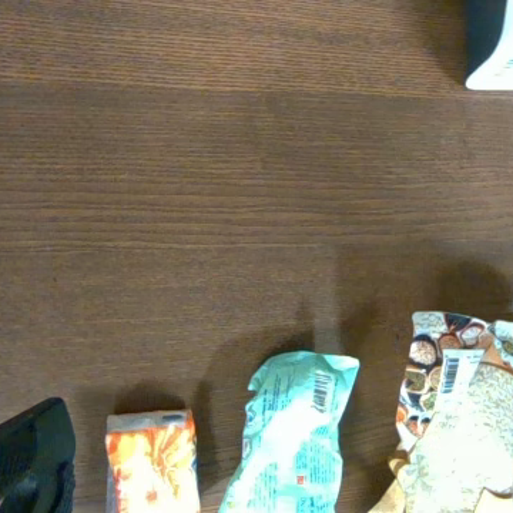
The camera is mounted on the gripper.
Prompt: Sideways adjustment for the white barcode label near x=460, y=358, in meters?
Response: Looks like 0.103 m right.

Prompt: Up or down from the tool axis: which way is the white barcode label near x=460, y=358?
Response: Move down.

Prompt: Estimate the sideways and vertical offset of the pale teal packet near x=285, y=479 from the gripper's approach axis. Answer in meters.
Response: Move 0.012 m left and 0.178 m down.

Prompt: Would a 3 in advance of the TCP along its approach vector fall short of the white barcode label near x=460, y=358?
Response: yes

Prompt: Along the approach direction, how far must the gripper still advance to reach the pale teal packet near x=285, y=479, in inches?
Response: 5.0 in forward.

